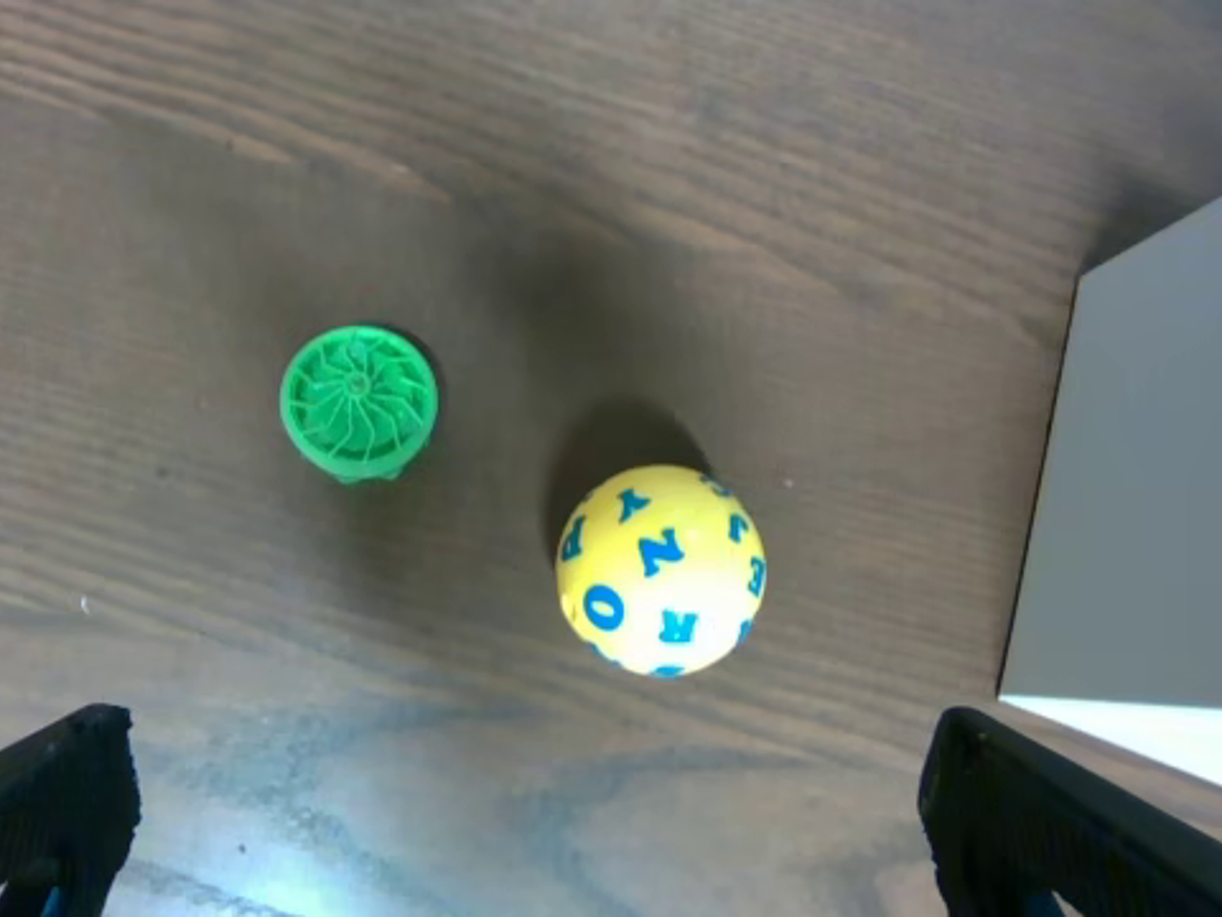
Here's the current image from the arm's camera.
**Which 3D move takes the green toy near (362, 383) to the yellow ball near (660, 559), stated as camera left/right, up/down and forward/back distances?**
Right 0.093 m, down 0.054 m, back 0.039 m

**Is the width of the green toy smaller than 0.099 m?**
Yep

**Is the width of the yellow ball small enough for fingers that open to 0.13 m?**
Yep

